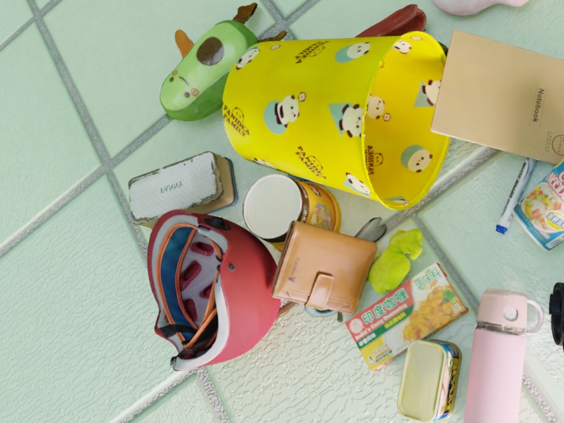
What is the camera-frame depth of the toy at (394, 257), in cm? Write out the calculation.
Edges: (418, 229), (374, 291)
True size parallel to the image plane ≈ 10.5 cm
Size in the image = √((418 - 374)² + (291 - 229)²) = 76 px
Focal length ≈ 670 px
Distance from the camera = focal length · true size / size in the image = 670 · 10.5 / 76 = 92.6 cm
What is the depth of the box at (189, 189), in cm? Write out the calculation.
Edges: (128, 202), (234, 175)
True size parallel to the image plane ≈ 17.5 cm
Size in the image = √((234 - 128)² + (202 - 175)²) = 109 px
Distance from the camera = focal length · true size / size in the image = 670 · 17.5 / 109 = 107.6 cm
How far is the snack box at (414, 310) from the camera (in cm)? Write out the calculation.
Edges: (357, 346), (452, 285)
True size parallel to the image plane ≈ 15.4 cm
Size in the image = √((452 - 357)² + (346 - 285)²) = 113 px
Distance from the camera = focal length · true size / size in the image = 670 · 15.4 / 113 = 91.3 cm
